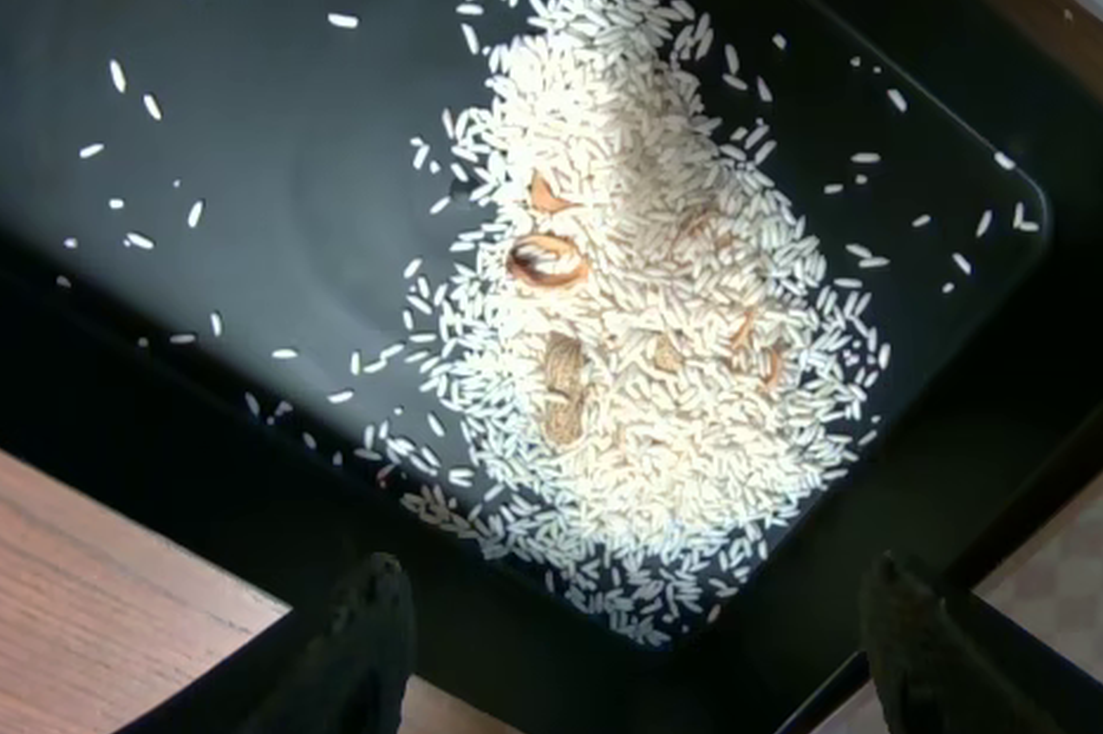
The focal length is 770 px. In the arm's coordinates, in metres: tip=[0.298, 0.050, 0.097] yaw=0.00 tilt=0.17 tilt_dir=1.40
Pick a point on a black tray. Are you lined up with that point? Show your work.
Black tray: at (3, 357)
Spot straight below the gripper: (617, 342)
Error right in the image ≈ -0.141 m
Error up in the image ≈ 0.001 m
Image right, in the arm's axes = (cos(yaw), sin(yaw)) = (cos(0.00), sin(0.00)) = (1.000, 0.000)
Image up, in the arm's axes = (-sin(yaw), cos(yaw)) = (0.000, 1.000)
Move = error right * image right + error up * image up = -0.141 * (1.000, 0.000) + 0.001 * (0.000, 1.000) = (-0.141, 0.001) m
Target = tip + move = (0.298, 0.050) + (-0.141, 0.001) = (0.157, 0.051) m
Length of the move = sqrt((-0.141)^2 + 0.001^2) = 0.141 m
Lined up (within 0.02 m)? 0.141 >= 0.02, so no
